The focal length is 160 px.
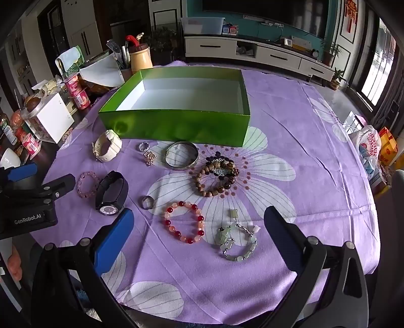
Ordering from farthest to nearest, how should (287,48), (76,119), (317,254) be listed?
(287,48), (76,119), (317,254)

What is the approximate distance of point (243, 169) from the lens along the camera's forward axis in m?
0.25

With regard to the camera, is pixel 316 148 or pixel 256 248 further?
pixel 316 148

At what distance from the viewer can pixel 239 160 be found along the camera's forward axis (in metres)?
0.26

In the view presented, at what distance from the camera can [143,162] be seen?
0.853 ft

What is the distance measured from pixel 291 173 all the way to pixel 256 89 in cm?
29.2

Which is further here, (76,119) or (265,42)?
(265,42)

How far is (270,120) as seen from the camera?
0.32 meters

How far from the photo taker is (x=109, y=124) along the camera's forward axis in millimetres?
262

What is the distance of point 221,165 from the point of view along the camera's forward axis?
0.25 meters

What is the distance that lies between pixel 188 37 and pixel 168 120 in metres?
1.76

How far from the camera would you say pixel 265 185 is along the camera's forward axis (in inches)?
9.11

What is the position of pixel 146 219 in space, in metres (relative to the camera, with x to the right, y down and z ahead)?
(-0.076, 0.079, 0.204)

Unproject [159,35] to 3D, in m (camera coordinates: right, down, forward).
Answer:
(-0.499, -1.586, 1.381)

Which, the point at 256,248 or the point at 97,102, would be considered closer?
the point at 256,248

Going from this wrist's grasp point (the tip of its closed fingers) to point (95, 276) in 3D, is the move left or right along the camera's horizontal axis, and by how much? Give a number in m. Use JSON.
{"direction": "left", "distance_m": 0.045}

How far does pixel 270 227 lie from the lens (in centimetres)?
9.5

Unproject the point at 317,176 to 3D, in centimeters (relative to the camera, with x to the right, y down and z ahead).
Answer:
(22.7, 2.4, 23.5)

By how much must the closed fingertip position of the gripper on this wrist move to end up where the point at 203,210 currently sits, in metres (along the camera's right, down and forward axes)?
(0.005, 0.029, 0.083)

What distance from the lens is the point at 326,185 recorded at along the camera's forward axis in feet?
0.73

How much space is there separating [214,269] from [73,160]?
0.35 metres

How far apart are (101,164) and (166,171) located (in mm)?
138

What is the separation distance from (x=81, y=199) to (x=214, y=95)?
0.39 m

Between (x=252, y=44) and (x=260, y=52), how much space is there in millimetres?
159

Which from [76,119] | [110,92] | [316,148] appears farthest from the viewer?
[110,92]

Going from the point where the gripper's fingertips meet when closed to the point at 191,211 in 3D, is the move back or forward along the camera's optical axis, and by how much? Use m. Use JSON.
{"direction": "forward", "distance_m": 0.082}

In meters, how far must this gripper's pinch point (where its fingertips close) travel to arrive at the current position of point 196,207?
0.09
